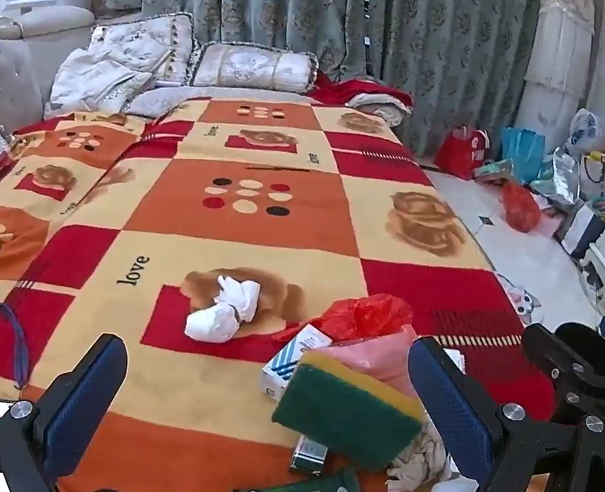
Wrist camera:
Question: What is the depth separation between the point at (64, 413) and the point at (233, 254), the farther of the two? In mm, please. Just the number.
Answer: 360

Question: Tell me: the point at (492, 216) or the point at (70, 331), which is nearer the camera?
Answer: point at (70, 331)

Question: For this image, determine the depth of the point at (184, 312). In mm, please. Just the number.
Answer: 338

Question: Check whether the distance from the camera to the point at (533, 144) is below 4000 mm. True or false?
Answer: True

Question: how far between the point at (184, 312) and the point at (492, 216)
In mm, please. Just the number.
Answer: 1880

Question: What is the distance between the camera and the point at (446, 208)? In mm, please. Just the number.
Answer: 603

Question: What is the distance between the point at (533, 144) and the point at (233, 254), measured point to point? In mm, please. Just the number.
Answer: 2239

